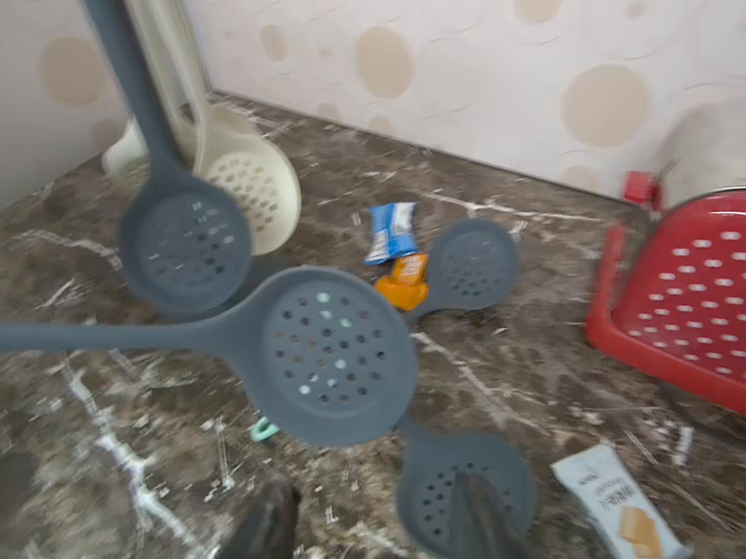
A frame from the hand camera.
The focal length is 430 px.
Prompt: Along the gripper's forward direction, how far do the fingertips have left to the blue snack packet?
a) 30.0 cm b) 20.9 cm c) 43.0 cm
Response: c

Prompt: Give the lateral move that would center the gripper on the blue snack packet. Report lengths in cm.
Response: Right by 1.7 cm

